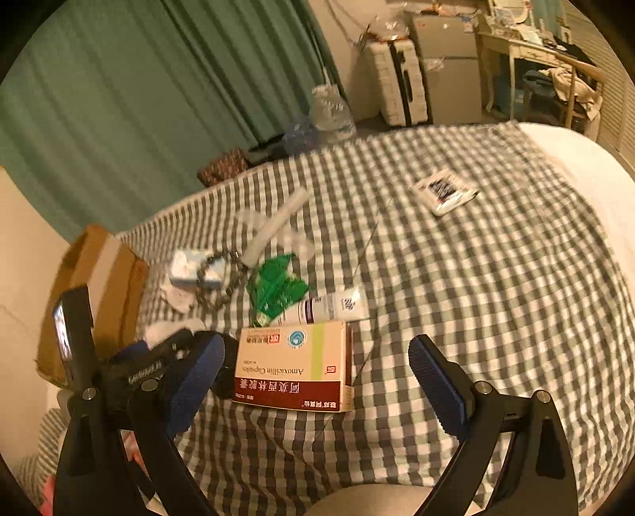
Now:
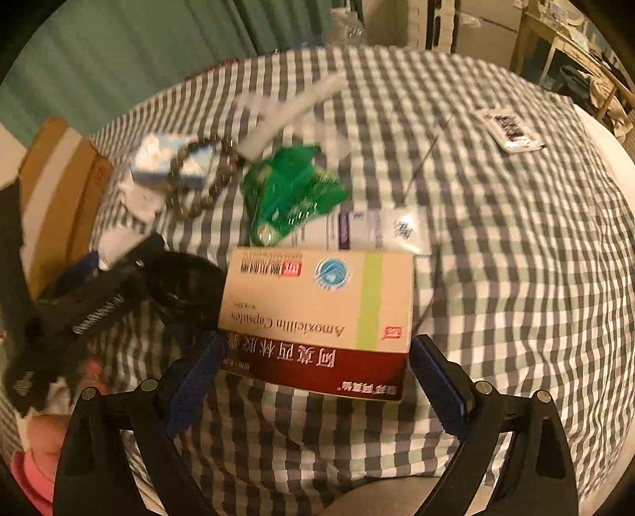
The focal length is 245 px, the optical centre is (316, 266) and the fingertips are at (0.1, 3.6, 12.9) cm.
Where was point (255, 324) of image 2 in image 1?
[255, 372]
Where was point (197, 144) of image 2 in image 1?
[213, 257]
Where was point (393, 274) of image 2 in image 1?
[330, 334]
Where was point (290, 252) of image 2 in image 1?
[273, 329]
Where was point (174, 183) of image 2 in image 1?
[200, 286]
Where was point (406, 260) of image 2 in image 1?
[338, 324]
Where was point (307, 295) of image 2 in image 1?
[283, 353]
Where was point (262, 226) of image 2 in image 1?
[259, 314]
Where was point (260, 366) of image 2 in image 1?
[258, 396]
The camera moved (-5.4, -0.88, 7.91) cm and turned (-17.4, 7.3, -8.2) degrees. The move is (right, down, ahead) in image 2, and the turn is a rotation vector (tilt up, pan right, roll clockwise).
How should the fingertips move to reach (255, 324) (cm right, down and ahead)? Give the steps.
In image 1: (255, 372)
Lens distortion: too large to triangulate
Depth by eye ~ 12.2 cm
Right of the camera ~ -3.2 cm
Down from the camera ~ 3.0 cm
From the fingertips = (right, down, depth) - fingertips = (-3.2, 3.0, 12.2) - (0.1, 3.6, 12.9) = (-3.3, -0.6, -0.7) cm
Is that point where the fingertips would close? maybe
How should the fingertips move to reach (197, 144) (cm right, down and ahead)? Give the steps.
In image 1: (213, 257)
Lens distortion: too large to triangulate
Depth by eye ~ 18.5 cm
Right of the camera ~ -10.9 cm
Down from the camera ~ -11.2 cm
From the fingertips = (right, down, depth) - fingertips = (-10.9, -11.2, 18.5) - (0.1, 3.6, 12.9) = (-11.0, -14.8, 5.6) cm
Is that point where the fingertips would close? no
